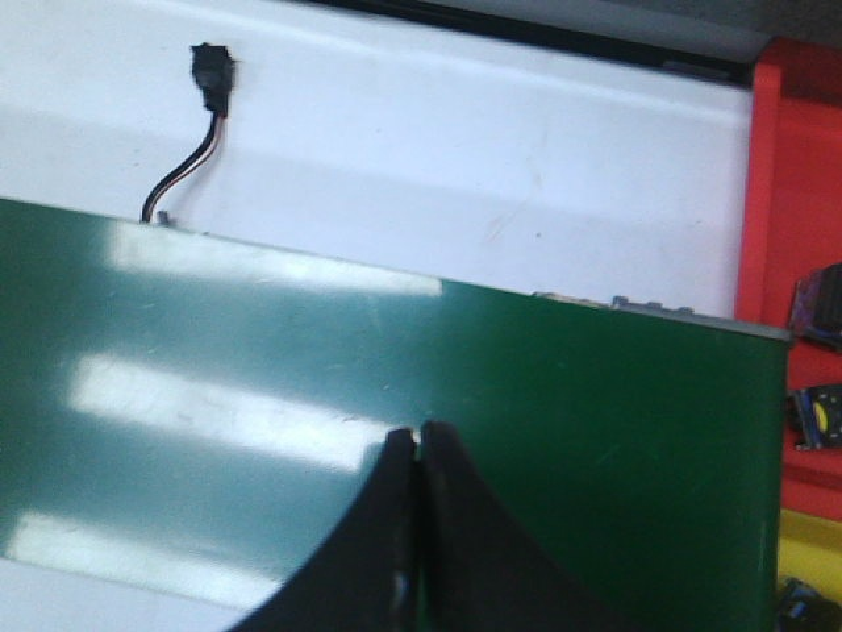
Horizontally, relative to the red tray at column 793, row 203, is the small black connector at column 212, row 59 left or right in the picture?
left

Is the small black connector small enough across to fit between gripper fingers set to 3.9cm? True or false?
true

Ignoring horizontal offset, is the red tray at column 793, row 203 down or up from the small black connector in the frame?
down

